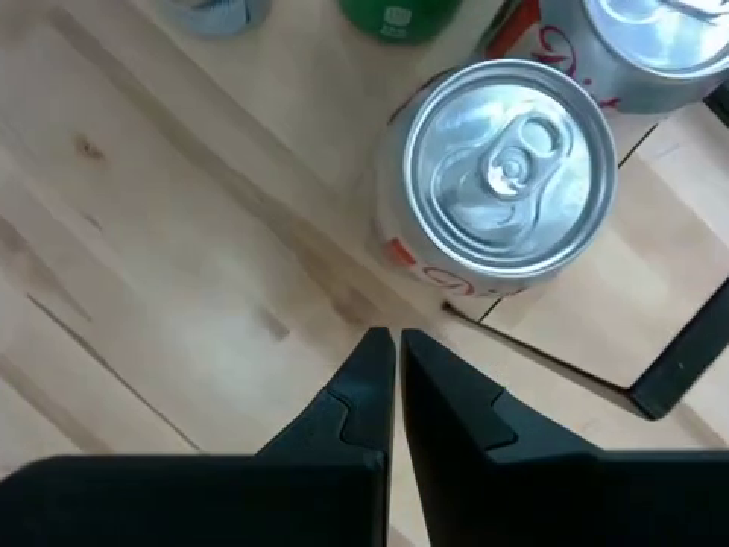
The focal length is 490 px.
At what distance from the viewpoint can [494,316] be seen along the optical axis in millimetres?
292

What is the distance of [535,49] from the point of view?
0.137m

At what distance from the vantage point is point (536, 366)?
29.6 cm

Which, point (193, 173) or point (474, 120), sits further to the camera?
point (193, 173)

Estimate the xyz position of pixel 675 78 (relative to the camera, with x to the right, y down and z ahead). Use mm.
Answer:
(79, -50, 124)

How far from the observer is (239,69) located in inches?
9.25

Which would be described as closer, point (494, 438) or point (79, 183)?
point (494, 438)

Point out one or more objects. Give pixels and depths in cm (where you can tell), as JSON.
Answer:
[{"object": "green can", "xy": [398, 15]}, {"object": "silver-topped can", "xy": [511, 172], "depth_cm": 11.9}]

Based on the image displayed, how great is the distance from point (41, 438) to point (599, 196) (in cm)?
30.9

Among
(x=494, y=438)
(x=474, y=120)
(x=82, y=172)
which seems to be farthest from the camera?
(x=82, y=172)

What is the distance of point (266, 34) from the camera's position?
23.5 cm

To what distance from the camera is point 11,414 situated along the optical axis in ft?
0.906

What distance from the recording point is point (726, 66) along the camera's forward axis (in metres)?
0.124

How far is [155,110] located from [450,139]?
21.8 centimetres

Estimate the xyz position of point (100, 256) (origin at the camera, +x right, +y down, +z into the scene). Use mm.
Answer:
(-149, -10, 277)

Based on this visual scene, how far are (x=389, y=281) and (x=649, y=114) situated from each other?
0.173m

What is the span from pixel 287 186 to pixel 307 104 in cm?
5.8

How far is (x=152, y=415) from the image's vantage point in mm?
282
